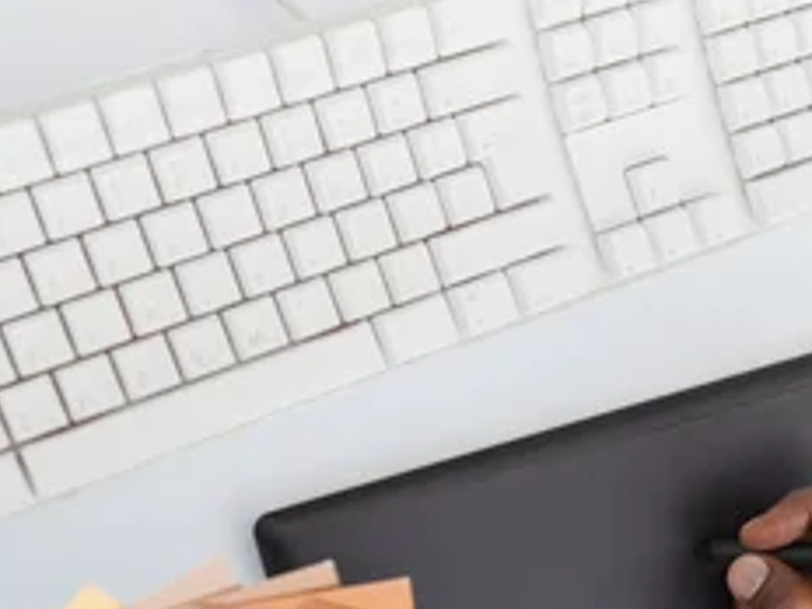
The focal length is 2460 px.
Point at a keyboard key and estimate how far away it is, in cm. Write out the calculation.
Position in the image: (201, 411)
Endpoints: (33, 474), (376, 344)
Size in pixels = sqrt((376 - 33)^2 + (474 - 344)^2) = 367 px
Physical size: about 12.1 cm
Depth = focal length * physical size / size in pixels = 2460 * 12.1 / 367 = 81.1 cm
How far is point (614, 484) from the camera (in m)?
0.884
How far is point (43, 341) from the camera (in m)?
0.792
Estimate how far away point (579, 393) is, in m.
0.898
